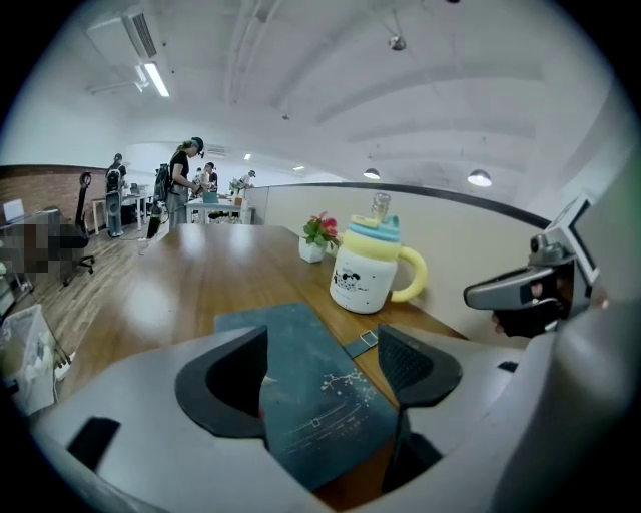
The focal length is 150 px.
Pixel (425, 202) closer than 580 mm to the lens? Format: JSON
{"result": true}
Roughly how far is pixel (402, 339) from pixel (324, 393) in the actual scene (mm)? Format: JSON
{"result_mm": 113}
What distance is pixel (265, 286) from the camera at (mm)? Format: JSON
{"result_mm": 297}
